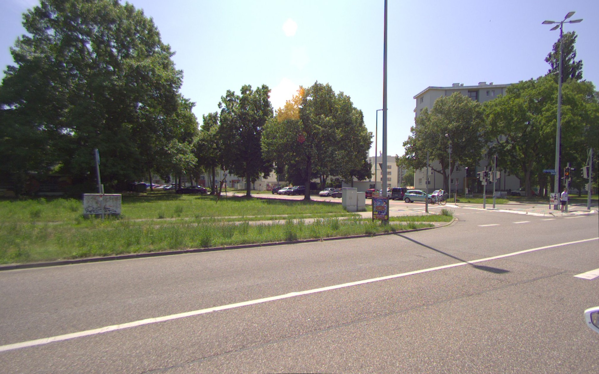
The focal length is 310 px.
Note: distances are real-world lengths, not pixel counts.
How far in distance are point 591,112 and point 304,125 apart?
39.9 meters

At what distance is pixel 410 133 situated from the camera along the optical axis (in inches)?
2278

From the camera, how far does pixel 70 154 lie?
32225mm

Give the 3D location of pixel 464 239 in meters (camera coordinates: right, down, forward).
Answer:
(4.89, 1.46, 9.26)

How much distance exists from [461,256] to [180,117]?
123 ft

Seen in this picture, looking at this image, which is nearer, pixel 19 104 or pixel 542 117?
pixel 19 104

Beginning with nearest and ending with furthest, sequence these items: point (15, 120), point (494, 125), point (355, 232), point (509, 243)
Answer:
point (509, 243) → point (355, 232) → point (15, 120) → point (494, 125)

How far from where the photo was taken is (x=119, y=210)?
55.4ft

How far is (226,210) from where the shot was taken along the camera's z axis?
17563 mm

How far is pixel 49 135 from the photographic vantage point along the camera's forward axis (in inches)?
1099

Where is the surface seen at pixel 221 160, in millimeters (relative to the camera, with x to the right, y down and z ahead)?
(-10061, -3435, 38620)

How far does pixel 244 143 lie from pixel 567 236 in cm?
3146

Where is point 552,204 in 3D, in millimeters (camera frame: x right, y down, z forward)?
(19848, 1173, 24284)

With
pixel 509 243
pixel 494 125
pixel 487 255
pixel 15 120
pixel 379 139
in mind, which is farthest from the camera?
pixel 494 125

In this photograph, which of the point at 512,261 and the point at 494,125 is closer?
the point at 512,261

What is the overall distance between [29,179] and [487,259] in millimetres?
47143

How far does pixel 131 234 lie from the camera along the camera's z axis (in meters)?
7.63

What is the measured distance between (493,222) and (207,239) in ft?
40.9

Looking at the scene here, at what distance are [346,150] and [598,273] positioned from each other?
25160mm

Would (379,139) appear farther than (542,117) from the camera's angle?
No

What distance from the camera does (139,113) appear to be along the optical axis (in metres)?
35.8

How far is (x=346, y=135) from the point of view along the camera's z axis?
2961 centimetres

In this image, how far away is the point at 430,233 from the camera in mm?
10413
